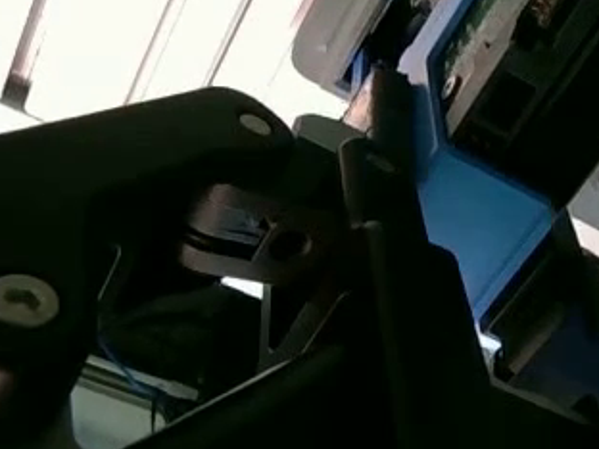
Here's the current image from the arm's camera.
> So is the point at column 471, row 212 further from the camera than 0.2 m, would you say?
no
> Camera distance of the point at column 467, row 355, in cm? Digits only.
8
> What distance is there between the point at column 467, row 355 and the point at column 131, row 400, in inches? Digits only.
51
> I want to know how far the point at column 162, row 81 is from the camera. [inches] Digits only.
11
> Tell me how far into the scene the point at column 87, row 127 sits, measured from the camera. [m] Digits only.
0.10
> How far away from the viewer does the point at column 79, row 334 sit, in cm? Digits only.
7
